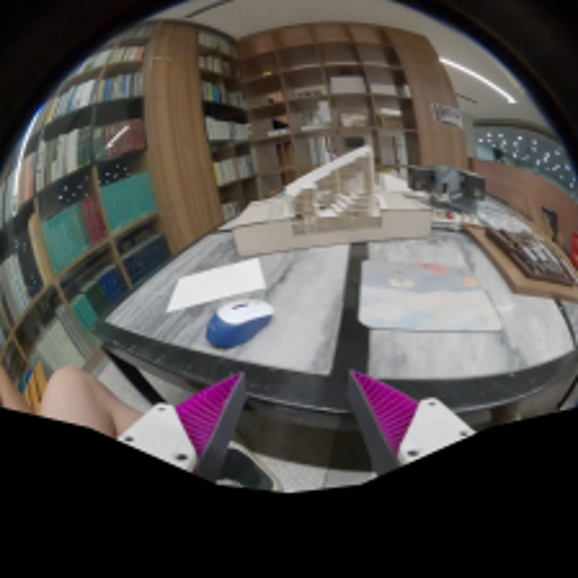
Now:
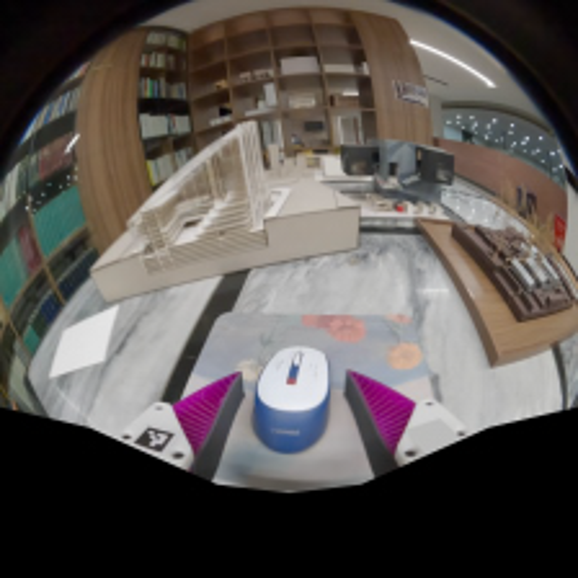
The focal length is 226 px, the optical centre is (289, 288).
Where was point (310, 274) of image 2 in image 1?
[408, 247]
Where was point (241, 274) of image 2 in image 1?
[361, 245]
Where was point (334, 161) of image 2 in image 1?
[392, 178]
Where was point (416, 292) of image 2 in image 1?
[468, 259]
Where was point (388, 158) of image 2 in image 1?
[441, 180]
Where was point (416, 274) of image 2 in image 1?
[466, 252]
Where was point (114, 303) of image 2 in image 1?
[252, 257]
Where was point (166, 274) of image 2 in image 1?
[308, 238]
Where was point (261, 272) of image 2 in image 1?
[376, 244]
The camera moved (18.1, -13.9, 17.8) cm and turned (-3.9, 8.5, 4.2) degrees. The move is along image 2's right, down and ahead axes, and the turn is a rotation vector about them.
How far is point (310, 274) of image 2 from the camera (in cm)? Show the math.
In image 1: (408, 247)
Lens distortion: too large to triangulate
Depth by eye ≈ 37.0 cm
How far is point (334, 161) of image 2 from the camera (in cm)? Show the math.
In image 1: (392, 178)
Lens distortion: too large to triangulate
Depth by eye ≈ 106.2 cm
